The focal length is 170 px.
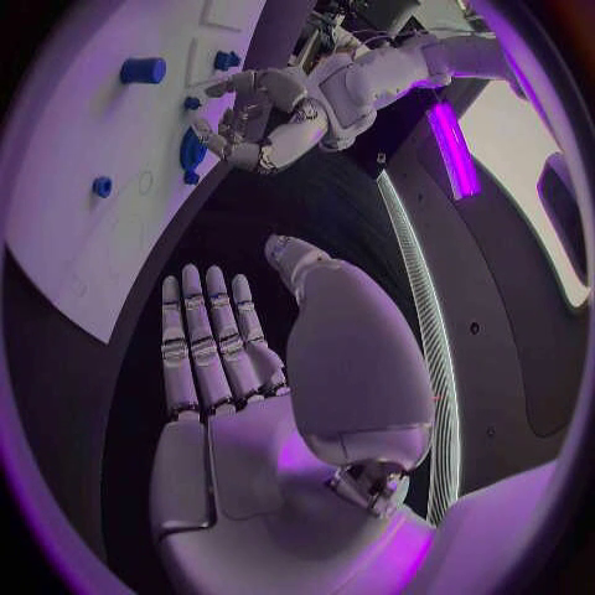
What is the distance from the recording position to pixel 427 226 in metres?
1.616

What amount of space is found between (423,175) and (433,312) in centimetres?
159.2

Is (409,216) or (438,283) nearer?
(438,283)

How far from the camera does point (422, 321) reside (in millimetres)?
1501

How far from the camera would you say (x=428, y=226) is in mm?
1594

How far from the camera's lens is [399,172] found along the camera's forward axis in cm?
216.4

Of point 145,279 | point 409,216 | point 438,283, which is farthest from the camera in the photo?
point 409,216

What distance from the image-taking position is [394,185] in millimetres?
2276

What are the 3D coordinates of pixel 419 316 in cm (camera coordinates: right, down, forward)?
(142.3, 18.2, 154.4)

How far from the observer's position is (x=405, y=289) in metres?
1.673

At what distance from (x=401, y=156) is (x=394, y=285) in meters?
2.108

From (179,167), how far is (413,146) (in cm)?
324.9

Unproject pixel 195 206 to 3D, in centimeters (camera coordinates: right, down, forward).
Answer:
(-22.2, -16.4, 31.9)

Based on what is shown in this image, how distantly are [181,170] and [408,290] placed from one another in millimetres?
2158

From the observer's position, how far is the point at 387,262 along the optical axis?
1.666 meters

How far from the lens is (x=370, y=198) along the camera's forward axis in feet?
6.946

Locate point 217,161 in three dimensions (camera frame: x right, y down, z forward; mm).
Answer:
(-172, -247, 310)

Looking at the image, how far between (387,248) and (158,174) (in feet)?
6.979

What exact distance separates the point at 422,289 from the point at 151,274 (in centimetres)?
220.5

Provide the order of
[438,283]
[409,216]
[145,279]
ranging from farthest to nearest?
[409,216]
[438,283]
[145,279]

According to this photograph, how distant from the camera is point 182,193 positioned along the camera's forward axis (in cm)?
22.7

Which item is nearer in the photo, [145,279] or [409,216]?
[145,279]
